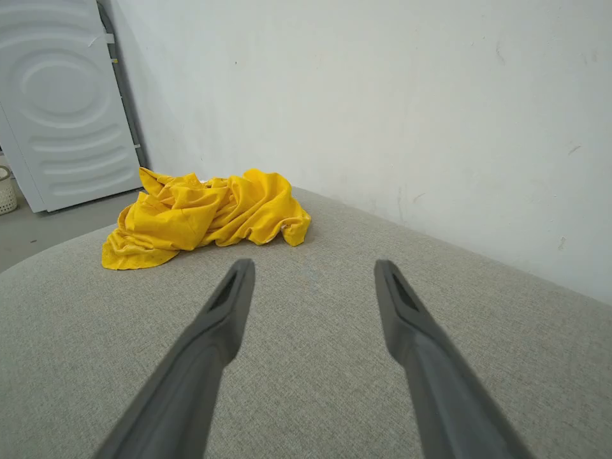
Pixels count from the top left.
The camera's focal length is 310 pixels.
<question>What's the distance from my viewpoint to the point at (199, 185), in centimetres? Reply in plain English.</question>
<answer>From the lens, the point at (199, 185) is about 41.5 cm away.</answer>
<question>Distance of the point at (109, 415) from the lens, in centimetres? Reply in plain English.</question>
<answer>The point at (109, 415) sits 21.7 cm from the camera.</answer>
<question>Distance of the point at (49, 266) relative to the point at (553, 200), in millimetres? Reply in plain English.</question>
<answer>Measured in 3D, the distance from the point at (553, 200) to the point at (49, 266) is 663 mm.</answer>
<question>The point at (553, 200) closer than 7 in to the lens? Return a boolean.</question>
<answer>False</answer>
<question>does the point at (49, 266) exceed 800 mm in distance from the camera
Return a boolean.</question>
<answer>False</answer>
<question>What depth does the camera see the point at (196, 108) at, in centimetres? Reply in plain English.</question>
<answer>In this image, the depth of the point at (196, 108) is roughly 105.7 cm.</answer>
